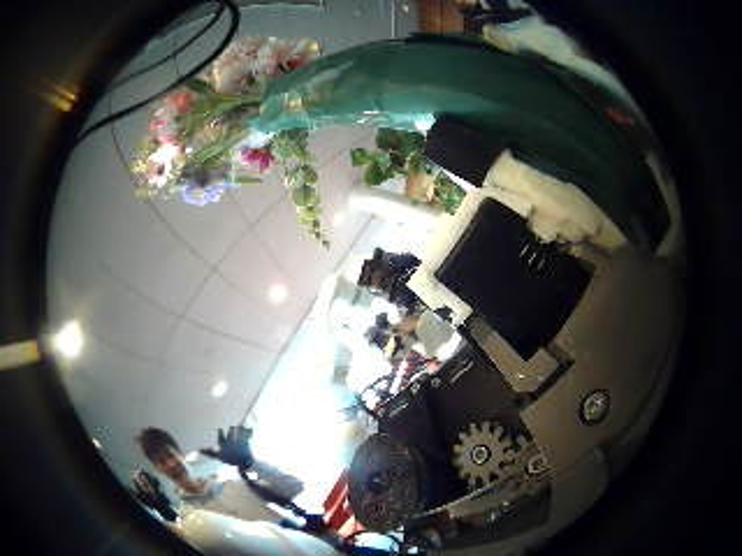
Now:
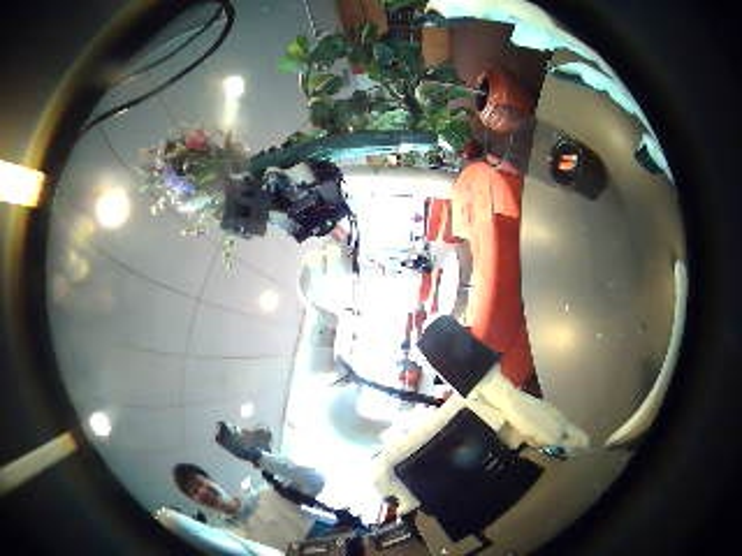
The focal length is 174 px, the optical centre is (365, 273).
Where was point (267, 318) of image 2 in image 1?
[269, 310]
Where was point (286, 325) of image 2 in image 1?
[285, 321]
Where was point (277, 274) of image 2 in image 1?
[293, 273]
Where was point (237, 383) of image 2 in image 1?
[220, 361]
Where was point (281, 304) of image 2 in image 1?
[286, 302]
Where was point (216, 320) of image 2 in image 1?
[223, 295]
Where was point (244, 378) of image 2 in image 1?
[228, 358]
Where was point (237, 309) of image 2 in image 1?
[246, 291]
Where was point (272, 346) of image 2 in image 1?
[265, 337]
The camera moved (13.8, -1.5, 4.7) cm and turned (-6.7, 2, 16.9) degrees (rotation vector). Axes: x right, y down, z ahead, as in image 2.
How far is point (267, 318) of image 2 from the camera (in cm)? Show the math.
Match in image 1: (269, 310)
Lens distortion: too large to triangulate
Depth by eye ≈ 228.0 cm
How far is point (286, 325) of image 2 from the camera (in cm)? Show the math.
Match in image 1: (285, 321)
Lens distortion: small
With the camera's turn undone = (285, 321) rotated by (6.7, -2, -16.9) degrees = (295, 322)
Shift in x = 295 - 286 = 9 px, too small to triangulate
Depth by eye ≈ 272.6 cm
